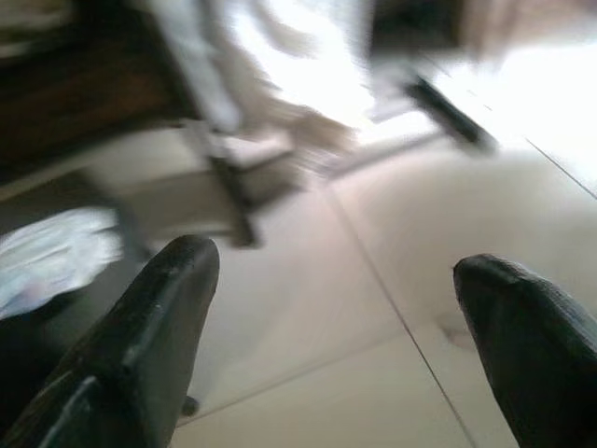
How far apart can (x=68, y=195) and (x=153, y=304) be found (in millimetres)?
880

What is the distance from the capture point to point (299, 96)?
60.5 cm

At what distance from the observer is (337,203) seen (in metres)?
1.038

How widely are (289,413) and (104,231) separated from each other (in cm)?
52.1

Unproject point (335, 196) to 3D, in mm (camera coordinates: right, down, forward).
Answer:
(99, -72, 1052)

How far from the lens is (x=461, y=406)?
2.395ft

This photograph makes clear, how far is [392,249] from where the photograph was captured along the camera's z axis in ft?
3.035

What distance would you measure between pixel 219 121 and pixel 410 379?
0.619m

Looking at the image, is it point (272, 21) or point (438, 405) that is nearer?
point (272, 21)

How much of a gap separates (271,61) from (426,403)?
68.5 cm

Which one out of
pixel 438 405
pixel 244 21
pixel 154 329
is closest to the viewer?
pixel 154 329

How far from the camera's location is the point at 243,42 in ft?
1.691

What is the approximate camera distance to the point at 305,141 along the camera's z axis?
78.8 cm

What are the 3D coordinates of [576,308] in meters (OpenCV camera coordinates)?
(0.050, 0.016, 0.069)

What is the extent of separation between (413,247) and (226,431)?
1.905 feet

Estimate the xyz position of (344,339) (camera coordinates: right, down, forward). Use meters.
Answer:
(0.100, 0.256, 0.841)

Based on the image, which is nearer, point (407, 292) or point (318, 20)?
point (318, 20)

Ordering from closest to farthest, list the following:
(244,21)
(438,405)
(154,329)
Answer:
1. (154,329)
2. (244,21)
3. (438,405)

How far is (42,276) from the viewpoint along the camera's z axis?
0.555 m

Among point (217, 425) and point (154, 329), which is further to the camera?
point (217, 425)

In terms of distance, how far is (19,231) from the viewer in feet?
2.088

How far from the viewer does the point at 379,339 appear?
828 millimetres
